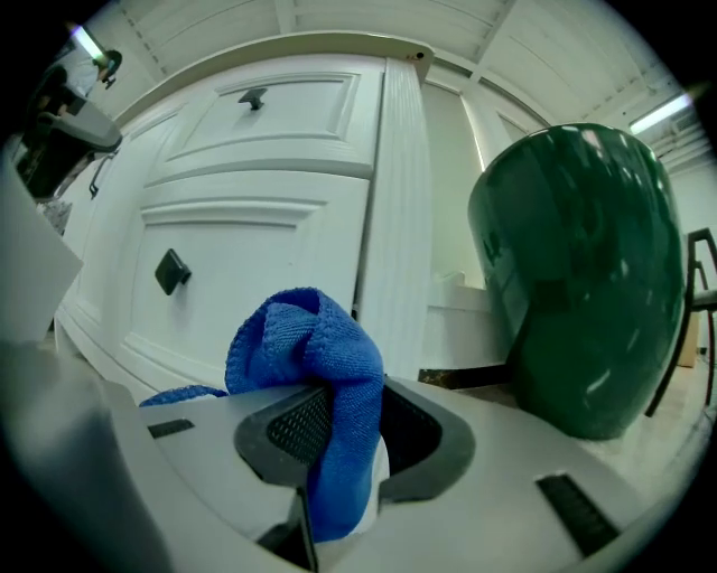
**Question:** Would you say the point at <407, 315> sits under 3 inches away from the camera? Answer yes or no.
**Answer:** no

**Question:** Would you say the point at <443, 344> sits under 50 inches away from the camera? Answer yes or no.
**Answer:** yes

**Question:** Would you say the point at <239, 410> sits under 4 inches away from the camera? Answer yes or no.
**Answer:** yes

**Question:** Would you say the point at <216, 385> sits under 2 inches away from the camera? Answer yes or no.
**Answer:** no

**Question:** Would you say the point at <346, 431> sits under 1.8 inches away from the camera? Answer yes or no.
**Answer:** no

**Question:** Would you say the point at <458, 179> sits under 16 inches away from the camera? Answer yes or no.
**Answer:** no

